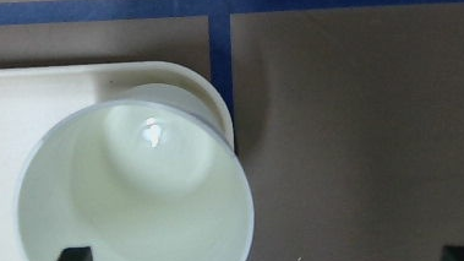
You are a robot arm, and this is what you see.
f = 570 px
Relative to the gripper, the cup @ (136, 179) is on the left.
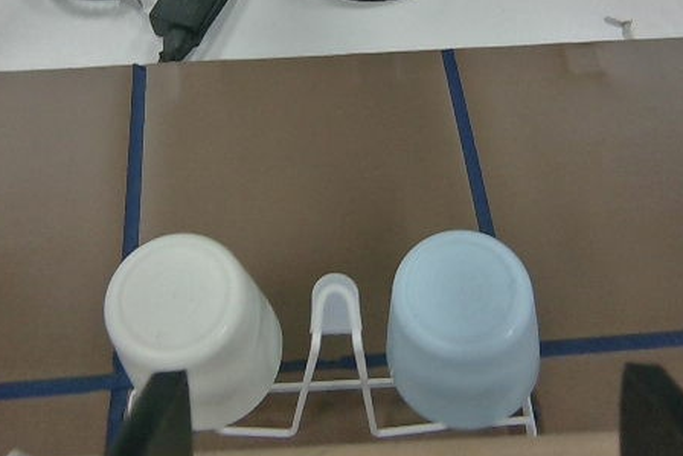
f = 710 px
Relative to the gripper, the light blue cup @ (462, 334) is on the right.
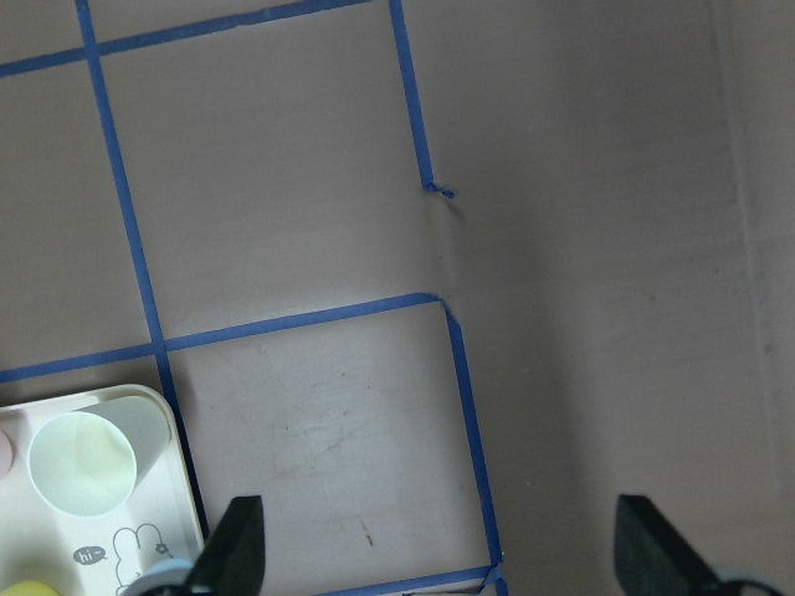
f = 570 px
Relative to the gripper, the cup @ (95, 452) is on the left.
